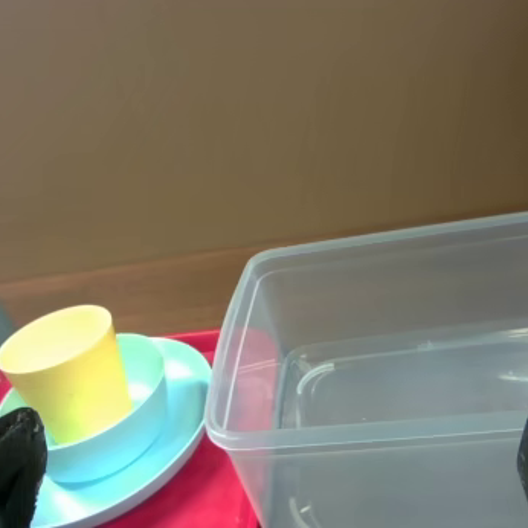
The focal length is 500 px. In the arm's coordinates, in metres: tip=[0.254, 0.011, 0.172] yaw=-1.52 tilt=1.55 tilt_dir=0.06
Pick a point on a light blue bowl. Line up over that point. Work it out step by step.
Light blue bowl: at (84, 460)
Going straight down, the gripper lands: below the picture
Offset right in the picture ~ -0.157 m
Offset up in the picture ~ 0.153 m
Picture right, in the arm's axes = (cos(yaw), sin(yaw)) = (cos(-1.52), sin(-1.52)) = (0.051, -0.999)
Picture up, in the arm's axes = (-sin(yaw), cos(yaw)) = (0.999, 0.051)
Move = offset right * picture right + offset up * picture up = -0.157 * (0.051, -0.999) + 0.153 * (0.999, 0.051) = (0.145, 0.165) m
Target = tip + move = (0.254, 0.011) + (0.145, 0.165) = (0.399, 0.176) m
Length of the move = sqrt(0.145**2 + 0.165**2) = 0.220 m
Lined up to begin with (within 0.02 m)? 0.220 >= 0.02, so no
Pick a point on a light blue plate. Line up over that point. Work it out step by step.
Light blue plate: at (81, 504)
Going straight down, the gripper lands: below the picture
Offset right in the picture ~ -0.164 m
Offset up in the picture ~ 0.141 m
Picture right, in the arm's axes = (cos(yaw), sin(yaw)) = (cos(-1.52), sin(-1.52)) = (0.051, -0.999)
Picture up, in the arm's axes = (-sin(yaw), cos(yaw)) = (0.999, 0.051)
Move = offset right * picture right + offset up * picture up = -0.164 * (0.051, -0.999) + 0.141 * (0.999, 0.051) = (0.132, 0.171) m
Target = tip + move = (0.254, 0.011) + (0.132, 0.171) = (0.386, 0.182) m
Length of the move = sqrt(0.132**2 + 0.171**2) = 0.216 m
Lined up to begin with (within 0.02 m)? 0.216 >= 0.02, so no
